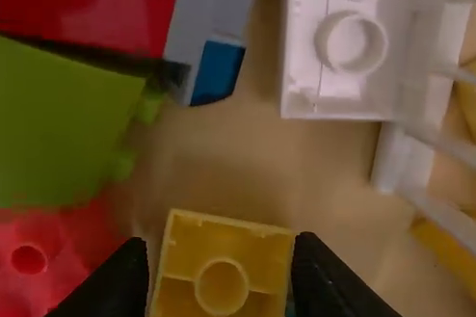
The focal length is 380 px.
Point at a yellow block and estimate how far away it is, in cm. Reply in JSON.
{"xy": [222, 288], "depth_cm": 8.6}
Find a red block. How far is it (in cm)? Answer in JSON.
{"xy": [10, 262], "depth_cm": 8.2}
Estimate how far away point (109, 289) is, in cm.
6.7
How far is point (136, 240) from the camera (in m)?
0.087
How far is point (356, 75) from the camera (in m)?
0.082
